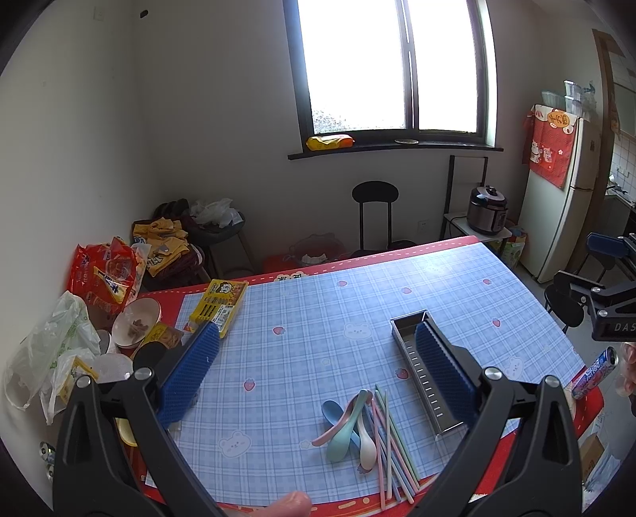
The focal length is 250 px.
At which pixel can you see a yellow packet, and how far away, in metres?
(219, 304), 0.602 metres

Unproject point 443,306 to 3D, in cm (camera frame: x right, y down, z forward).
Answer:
(32.7, 13.4, 57.2)

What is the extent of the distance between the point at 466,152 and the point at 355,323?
1.492 m

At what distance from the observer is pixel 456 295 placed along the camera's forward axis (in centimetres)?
59.3

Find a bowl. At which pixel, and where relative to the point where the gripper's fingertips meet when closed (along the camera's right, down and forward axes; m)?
(135, 320), offset (-0.571, 0.171, 0.461)

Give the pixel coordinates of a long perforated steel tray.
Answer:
[427,370]

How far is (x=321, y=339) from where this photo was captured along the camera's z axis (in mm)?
545

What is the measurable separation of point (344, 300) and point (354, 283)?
70 millimetres

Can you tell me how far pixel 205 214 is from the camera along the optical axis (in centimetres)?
109.4

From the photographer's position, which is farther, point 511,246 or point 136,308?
point 511,246

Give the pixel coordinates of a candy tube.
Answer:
(592,372)

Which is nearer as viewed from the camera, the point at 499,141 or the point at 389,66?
the point at 389,66

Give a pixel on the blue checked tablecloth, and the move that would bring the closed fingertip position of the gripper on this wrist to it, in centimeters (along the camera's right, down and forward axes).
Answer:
(318,318), offset (0.2, 12.3, 46.5)

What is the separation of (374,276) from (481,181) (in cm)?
145.3

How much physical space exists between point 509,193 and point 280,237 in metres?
1.911

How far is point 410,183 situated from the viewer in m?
1.421

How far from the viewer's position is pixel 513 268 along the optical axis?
1541mm

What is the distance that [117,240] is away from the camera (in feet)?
2.001

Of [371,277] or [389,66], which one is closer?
[371,277]

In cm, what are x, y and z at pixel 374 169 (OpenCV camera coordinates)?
(32.8, -50.1, 134.0)

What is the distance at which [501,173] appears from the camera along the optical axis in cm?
145.4

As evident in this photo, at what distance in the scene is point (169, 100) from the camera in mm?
920
